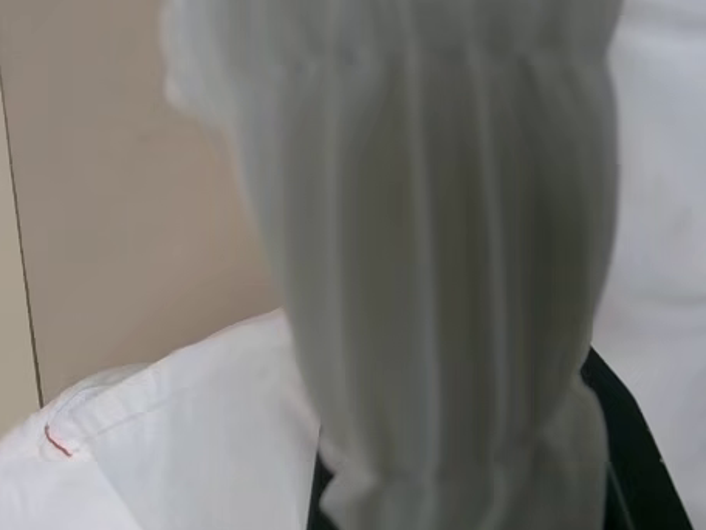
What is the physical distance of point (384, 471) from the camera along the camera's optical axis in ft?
0.20

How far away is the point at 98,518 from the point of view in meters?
0.19

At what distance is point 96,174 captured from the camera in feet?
0.89

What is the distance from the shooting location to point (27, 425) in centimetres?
21.2

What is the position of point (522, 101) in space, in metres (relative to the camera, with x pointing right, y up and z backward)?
(0.017, 0.017, -0.061)

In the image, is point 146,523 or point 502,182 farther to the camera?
point 146,523

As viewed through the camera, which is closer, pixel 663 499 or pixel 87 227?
pixel 663 499

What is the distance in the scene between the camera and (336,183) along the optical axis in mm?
61

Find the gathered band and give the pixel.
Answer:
(434, 223)

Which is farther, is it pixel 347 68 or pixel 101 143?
pixel 101 143

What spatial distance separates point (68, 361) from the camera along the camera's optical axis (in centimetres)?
25.4

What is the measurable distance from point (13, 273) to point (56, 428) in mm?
105

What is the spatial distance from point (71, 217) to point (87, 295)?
3.8 cm

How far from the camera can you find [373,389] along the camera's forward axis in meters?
0.06

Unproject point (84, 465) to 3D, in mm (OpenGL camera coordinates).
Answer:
(-84, -63, -199)

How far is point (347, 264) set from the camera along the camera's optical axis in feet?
0.20

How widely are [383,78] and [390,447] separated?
0.04m
